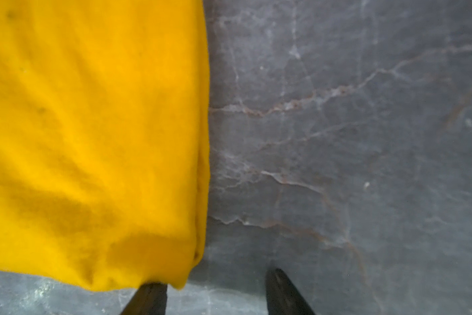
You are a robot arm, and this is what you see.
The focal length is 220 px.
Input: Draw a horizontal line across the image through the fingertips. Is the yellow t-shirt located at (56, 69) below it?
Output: no
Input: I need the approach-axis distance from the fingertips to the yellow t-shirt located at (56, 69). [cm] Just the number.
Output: 1.8
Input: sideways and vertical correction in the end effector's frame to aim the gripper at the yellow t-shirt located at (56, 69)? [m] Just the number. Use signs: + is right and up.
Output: (-0.055, 0.077)
